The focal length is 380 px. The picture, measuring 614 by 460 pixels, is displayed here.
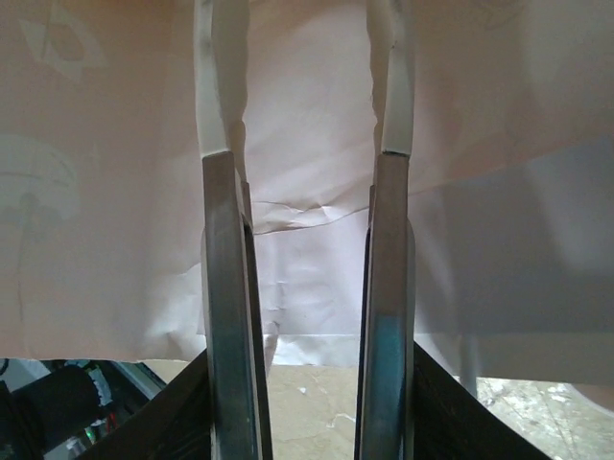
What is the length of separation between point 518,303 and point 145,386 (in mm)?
323

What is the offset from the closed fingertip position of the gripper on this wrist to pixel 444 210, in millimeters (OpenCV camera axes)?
(67, -41, 91)

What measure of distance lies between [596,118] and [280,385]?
9.36 inches

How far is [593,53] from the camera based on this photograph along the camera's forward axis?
0.499ft

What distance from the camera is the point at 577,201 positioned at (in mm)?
159

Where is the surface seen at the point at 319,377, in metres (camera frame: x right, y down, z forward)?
(0.009, 0.099, 0.249)

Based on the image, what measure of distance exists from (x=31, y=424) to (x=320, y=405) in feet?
0.805

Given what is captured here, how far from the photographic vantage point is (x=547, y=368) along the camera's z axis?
0.575 feet

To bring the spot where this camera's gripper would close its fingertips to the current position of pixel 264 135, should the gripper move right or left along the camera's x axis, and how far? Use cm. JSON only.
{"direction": "left", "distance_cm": 2.8}

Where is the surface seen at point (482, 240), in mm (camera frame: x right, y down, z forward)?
(84, 6, 180)

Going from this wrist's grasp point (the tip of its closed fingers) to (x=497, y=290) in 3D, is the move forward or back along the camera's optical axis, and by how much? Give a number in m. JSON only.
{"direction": "forward", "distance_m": 0.083}

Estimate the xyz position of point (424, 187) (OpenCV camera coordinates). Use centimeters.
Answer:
(5.9, -2.0, 19.0)

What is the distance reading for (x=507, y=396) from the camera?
0.637 ft

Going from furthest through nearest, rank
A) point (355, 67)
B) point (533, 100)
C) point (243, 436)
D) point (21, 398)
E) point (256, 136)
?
point (21, 398), point (256, 136), point (355, 67), point (533, 100), point (243, 436)

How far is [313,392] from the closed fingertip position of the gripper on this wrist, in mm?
177

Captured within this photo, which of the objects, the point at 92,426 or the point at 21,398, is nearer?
the point at 21,398

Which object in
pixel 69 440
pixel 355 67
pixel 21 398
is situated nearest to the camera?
pixel 355 67

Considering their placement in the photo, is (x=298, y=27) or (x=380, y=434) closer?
(x=380, y=434)

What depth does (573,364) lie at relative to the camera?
0.555ft

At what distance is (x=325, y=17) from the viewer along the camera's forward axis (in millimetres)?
202

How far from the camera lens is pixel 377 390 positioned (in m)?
0.073

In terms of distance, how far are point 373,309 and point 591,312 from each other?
13.8 cm

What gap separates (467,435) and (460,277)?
0.142 meters

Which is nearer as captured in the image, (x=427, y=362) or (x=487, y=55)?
(x=427, y=362)

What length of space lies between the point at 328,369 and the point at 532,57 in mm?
204

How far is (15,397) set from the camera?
314 millimetres

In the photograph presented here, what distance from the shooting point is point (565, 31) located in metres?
0.156
